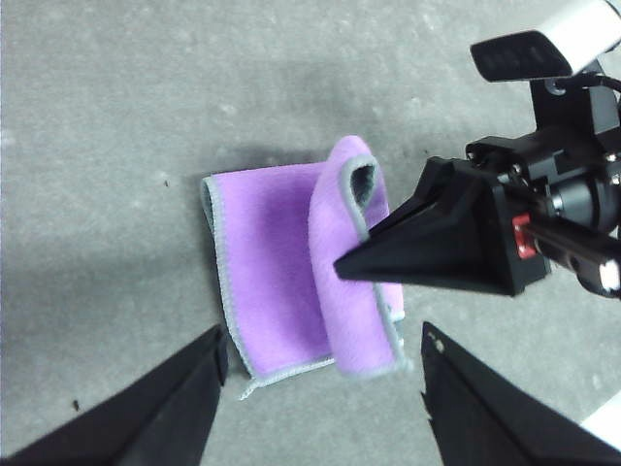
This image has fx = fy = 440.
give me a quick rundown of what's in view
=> A purple cloth with grey edging lies partly folded on a grey, speckled surface. A black robot gripper reaches in from the right and is at the cloth, with more dark gripper-like parts along the bottom edge. There's a pale strip in the lower right corner.
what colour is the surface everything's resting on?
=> Grey
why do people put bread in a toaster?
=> To heat and brown it so it turns warm and crisp.
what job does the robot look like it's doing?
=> It looks like it's folding or unfolding a cloth.
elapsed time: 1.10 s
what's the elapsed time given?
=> 1.10 s
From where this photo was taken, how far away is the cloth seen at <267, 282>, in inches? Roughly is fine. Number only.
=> 10
